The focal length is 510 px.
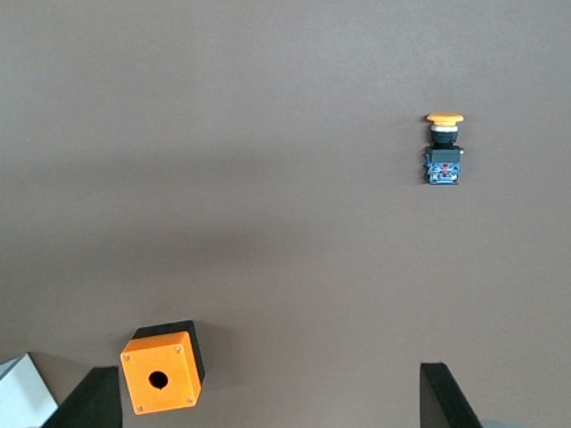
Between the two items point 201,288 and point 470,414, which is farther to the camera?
point 201,288

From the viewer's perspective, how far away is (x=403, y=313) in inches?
24.51

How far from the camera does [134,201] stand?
0.602m

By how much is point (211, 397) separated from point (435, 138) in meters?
0.421

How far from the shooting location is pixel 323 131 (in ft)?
1.887

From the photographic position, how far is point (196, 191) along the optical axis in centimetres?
59.6

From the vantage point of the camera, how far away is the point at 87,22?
55.6 centimetres

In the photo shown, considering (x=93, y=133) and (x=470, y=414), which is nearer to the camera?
(x=470, y=414)

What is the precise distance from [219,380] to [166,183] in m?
0.257

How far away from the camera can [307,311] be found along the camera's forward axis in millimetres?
626

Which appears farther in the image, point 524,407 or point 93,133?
point 524,407

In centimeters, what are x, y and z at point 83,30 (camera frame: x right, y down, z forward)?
(-22.4, -20.3, 55.8)

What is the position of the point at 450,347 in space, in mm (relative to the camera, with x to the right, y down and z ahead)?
(206, 165, 631)

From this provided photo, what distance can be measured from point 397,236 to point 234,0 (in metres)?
0.326

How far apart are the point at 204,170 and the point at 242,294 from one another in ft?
0.518

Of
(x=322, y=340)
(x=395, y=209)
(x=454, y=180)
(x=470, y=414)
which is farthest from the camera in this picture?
(x=322, y=340)

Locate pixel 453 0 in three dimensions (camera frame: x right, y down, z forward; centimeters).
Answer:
(18.4, -23.4, 53.7)

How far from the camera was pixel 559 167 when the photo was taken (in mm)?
575

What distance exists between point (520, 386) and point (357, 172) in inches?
13.63

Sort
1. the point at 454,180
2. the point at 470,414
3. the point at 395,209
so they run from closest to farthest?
the point at 470,414 < the point at 454,180 < the point at 395,209

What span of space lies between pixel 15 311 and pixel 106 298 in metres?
0.116

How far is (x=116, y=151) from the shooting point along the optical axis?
1.932 ft

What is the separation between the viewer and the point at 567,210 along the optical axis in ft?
1.922
